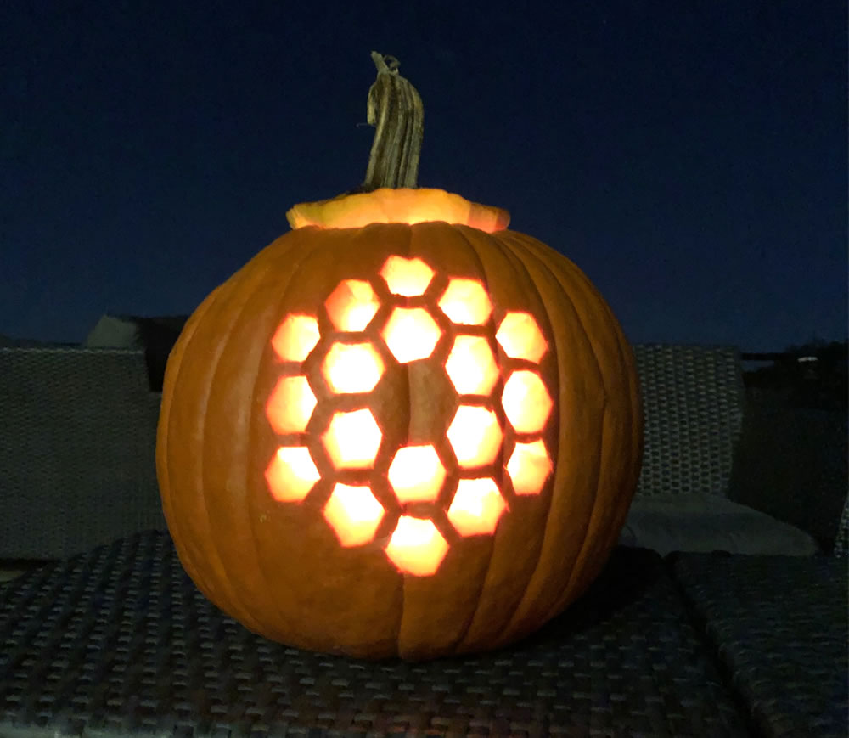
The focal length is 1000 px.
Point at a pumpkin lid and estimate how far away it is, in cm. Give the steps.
Location: (396, 211)
Endpoints: (286, 214), (505, 211)
Size in pixels = √((505 − 286)² + (214 − 211)²) = 219 px
Actual size ≈ 14.0 cm
Depth = focal length × actual size ÷ size in pixels = 1000 × 14.0 ÷ 219 = 63.9 cm
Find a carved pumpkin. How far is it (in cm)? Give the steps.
Location: (398, 432)
Endpoints: (167, 521), (626, 344)
Size in pixels = √((626 − 167)² + (521 − 344)²) = 492 px
Actual size ≈ 28.9 cm
Depth = focal length × actual size ÷ size in pixels = 1000 × 28.9 ÷ 492 = 58.7 cm
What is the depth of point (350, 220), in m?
0.637
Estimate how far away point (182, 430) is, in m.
0.610
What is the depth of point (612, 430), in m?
0.611
